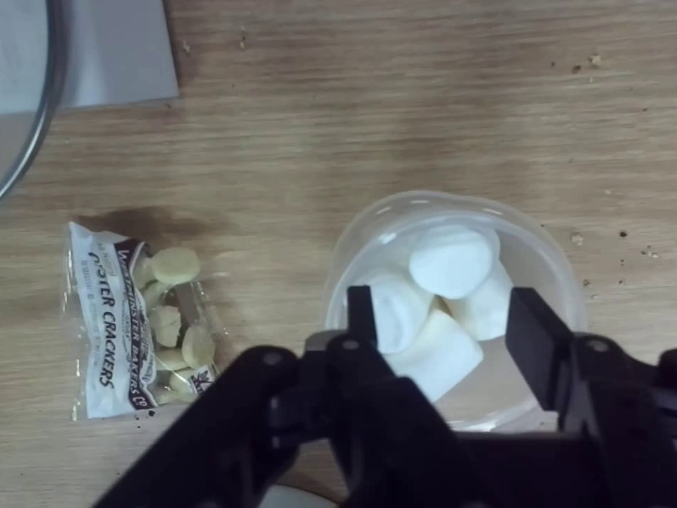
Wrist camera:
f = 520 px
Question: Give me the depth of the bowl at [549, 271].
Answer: 17.5 centimeters

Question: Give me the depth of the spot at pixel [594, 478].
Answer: 8.5 centimeters

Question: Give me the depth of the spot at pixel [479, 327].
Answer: 19.4 centimeters

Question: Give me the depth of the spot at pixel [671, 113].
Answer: 21.1 centimeters

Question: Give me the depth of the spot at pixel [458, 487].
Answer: 7.2 centimeters

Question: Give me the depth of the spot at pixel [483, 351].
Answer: 20.5 centimeters

